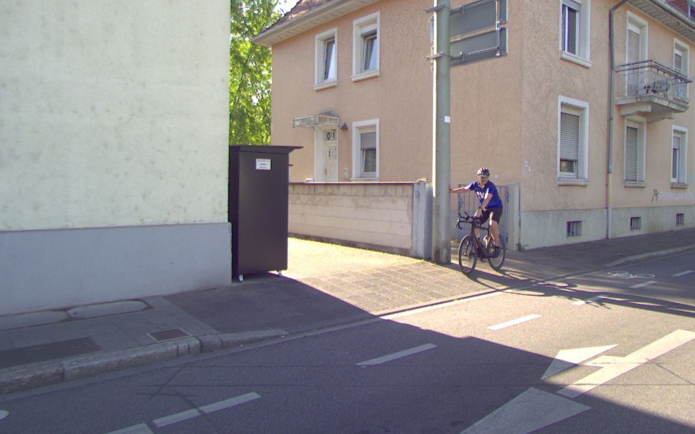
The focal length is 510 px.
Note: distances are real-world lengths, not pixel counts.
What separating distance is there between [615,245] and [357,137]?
8246 mm

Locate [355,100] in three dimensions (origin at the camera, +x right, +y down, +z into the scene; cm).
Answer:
(27, -375, 1666)

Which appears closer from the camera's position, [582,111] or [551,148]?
[551,148]

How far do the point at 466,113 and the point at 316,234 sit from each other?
16.5 ft

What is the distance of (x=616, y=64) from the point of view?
14857mm

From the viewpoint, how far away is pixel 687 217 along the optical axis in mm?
19392

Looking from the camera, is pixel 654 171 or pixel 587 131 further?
pixel 654 171

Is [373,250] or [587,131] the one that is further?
[587,131]

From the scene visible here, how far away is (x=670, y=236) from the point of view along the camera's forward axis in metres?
15.6

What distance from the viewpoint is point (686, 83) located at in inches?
759

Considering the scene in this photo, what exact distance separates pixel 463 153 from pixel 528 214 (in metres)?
2.36

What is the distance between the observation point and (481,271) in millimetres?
9053

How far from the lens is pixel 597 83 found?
46.7 feet

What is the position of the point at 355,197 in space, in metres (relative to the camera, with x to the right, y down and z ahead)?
(0.19, -0.44, 11.48)

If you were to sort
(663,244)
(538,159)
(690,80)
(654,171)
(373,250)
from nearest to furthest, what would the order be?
(373,250), (538,159), (663,244), (654,171), (690,80)

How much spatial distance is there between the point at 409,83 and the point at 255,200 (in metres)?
8.67

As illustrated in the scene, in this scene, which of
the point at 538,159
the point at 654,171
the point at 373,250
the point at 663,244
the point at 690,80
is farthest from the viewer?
the point at 690,80

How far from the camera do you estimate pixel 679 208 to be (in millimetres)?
18625

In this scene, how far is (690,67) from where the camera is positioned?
19.1 meters

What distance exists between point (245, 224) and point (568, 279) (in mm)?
5534

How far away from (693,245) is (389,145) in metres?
8.84

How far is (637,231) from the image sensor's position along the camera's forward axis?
1632cm

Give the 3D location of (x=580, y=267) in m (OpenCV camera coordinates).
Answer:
(4.64, 0.97, 10.06)
